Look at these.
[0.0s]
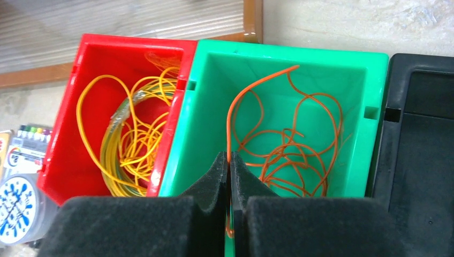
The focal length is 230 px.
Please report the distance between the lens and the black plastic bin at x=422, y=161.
It's roughly 0.178 m from the lens.

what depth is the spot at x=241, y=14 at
Depth: 0.248 m.

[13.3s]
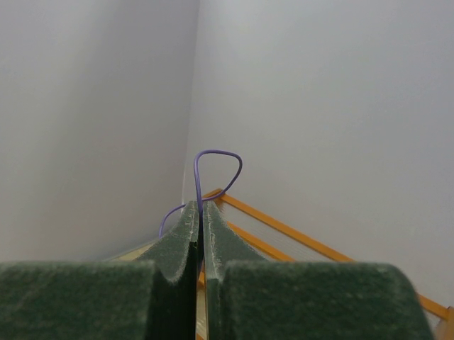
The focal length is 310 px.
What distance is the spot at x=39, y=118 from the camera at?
0.661 m, roughly.

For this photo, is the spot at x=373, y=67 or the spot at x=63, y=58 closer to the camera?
Going with the spot at x=373, y=67.

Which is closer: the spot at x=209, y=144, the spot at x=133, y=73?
The spot at x=133, y=73, it seems.

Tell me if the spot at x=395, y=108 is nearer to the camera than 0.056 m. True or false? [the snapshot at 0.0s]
false

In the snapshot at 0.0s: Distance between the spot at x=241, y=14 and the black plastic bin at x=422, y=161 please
0.214 m

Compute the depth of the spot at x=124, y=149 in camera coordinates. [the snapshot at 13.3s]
About 0.847 m from the camera.

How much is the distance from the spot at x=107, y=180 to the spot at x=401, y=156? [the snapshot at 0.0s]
Around 0.267 m, point to point.

